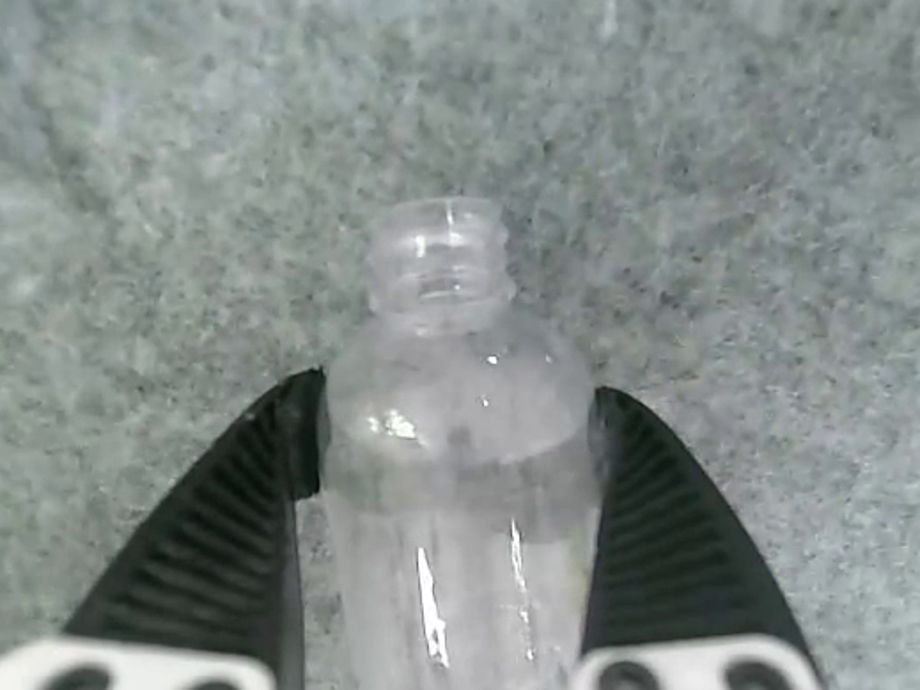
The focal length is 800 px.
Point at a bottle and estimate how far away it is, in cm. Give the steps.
Position in the image: (449, 375)
Edges: (323, 450), (589, 450)
Apparent span = 589 - 323 = 266 px
Physical span ≈ 4.0 cm
Depth = focal length · physical span / apparent span = 800 · 4.0 / 266 = 12.0 cm
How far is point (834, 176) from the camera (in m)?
0.134
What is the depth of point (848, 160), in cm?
13.3
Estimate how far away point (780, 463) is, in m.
0.150
